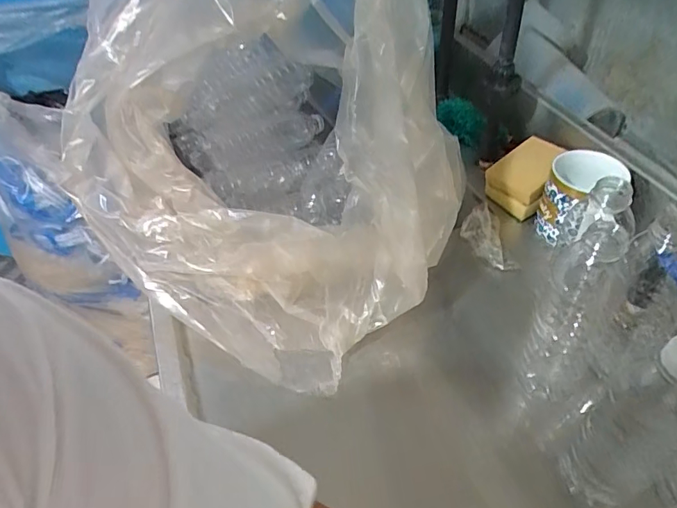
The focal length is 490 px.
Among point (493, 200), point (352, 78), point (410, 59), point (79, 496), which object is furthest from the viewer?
point (493, 200)

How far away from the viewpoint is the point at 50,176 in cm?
103.3

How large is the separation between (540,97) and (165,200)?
538 millimetres

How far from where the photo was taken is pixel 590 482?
0.41 meters

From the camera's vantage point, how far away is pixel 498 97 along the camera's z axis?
68.2 centimetres

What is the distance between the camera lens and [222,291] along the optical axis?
0.57 meters

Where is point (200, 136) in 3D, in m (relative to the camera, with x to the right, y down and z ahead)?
(-0.237, -0.200, 0.845)

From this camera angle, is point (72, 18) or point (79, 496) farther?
point (72, 18)

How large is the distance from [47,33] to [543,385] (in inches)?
45.74

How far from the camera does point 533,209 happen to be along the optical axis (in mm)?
675

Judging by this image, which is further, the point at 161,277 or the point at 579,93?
the point at 579,93

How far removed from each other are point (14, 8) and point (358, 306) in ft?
3.33

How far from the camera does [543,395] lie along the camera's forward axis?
51.1cm

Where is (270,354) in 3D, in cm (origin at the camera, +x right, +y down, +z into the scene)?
(-7.7, 11.5, 56.4)

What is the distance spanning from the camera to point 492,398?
0.51m

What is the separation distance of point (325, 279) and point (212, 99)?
453 mm

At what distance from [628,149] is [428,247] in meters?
0.44

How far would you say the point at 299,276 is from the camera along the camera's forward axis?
554mm

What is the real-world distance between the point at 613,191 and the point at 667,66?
14.91 inches

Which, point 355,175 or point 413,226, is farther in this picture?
point 413,226

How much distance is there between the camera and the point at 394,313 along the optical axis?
1.776 ft

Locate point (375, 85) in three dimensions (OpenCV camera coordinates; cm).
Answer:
(3.4, -15.5, 45.4)

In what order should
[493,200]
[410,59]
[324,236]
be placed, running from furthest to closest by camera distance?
[493,200], [324,236], [410,59]
